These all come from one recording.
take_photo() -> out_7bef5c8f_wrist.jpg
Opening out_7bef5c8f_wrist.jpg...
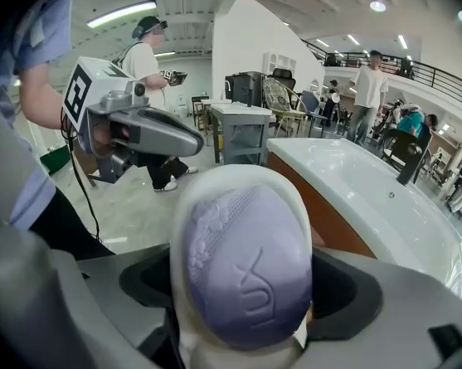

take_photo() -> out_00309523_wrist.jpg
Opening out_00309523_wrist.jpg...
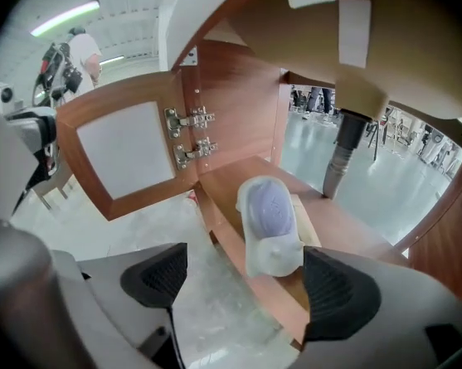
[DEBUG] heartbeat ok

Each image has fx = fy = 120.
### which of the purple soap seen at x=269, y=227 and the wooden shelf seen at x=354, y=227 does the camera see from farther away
the wooden shelf

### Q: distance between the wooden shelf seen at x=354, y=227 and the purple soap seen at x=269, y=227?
21.9 cm

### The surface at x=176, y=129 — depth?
25.1 cm

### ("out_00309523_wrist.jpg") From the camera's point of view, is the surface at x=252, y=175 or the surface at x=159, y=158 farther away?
the surface at x=252, y=175

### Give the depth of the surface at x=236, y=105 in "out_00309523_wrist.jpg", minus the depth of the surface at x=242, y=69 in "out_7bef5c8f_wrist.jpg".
-224.5 cm

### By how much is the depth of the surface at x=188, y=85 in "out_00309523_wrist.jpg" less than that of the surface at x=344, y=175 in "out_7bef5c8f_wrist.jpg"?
8.6 cm

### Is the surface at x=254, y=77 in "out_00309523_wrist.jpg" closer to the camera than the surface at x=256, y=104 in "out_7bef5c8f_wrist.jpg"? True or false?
true

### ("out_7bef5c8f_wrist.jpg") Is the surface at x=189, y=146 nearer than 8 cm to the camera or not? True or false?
false

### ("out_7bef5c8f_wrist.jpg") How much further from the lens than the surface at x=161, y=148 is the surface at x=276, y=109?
92.7 cm

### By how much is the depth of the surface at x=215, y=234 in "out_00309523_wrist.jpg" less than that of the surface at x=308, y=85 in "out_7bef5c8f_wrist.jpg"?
264.2 cm

